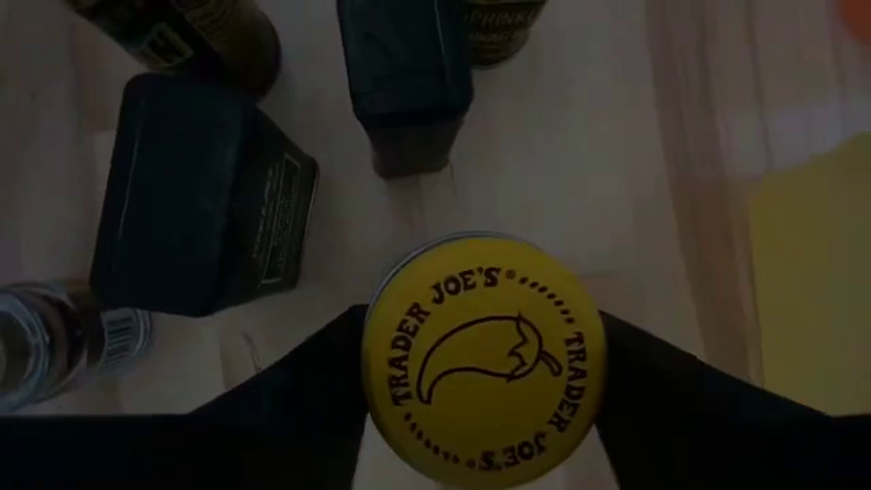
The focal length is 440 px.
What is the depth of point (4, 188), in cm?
17.9
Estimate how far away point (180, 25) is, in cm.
12.3
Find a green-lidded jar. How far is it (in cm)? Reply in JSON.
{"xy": [207, 40], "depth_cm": 13.4}
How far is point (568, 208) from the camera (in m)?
0.197
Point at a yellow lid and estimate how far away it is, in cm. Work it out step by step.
Pixel: (485, 338)
Endpoints: (364, 362), (604, 362)
Size in the image = 604 - 364 = 240 px
True size ≈ 4.5 cm
Depth = focal length · true size / size in the image = 440 · 4.5 / 240 = 8.2 cm
